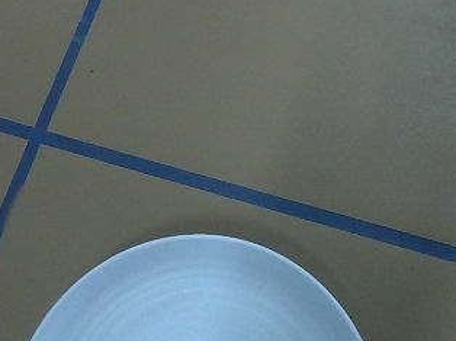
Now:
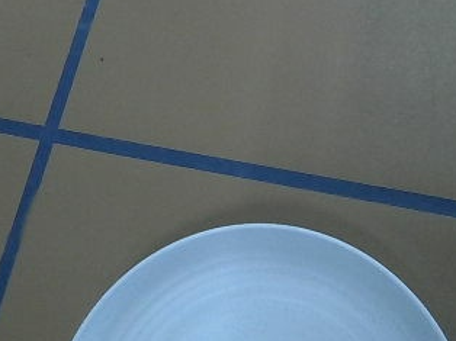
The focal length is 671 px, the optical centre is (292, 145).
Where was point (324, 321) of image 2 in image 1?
[266, 327]
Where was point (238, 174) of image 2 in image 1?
[203, 188]
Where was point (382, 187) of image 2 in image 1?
[330, 211]
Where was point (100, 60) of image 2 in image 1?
[90, 71]
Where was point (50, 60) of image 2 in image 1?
[44, 67]
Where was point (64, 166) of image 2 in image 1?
[48, 166]
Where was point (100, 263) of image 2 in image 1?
[72, 257]
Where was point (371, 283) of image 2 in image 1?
[309, 297]
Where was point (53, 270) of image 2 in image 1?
[29, 259]
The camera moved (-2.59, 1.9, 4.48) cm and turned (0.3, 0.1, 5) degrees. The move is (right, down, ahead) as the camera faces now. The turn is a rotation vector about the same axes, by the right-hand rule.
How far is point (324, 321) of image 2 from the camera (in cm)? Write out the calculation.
Same point in image 1: (266, 327)
Lens distortion: small
Corrected for the turn = (266, 327) rotated by (-0.3, -0.1, -5) degrees = (281, 332)
Disparity in x = 281 - 324 = -43 px
Pixels from centre = 281 - 292 = -11 px
Depth = (focal length * move right - pixels from centre * move ahead) / disparity = (671 * (-2.59) - (-11) * 4.48) / (-43) = (-1737.89 - (-49.28)) / (-43) = -1688.61 / (-43) = 39.3 cm
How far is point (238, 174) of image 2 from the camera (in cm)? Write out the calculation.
Same point in image 1: (203, 188)
Lens distortion: small
Corrected for the turn = (203, 188) rotated by (-0.3, -0.1, -5) degrees = (206, 199)
Disparity in x = 206 - 238 = -32 px
Pixels from centre = 206 - 292 = -86 px
Depth = (focal length * move right - pixels from centre * move ahead) / disparity = (671 * (-2.59) - (-86) * 4.48) / (-32) = (-1737.89 - (-385.28)) / (-32) = -1352.61 / (-32) = 42.3 cm
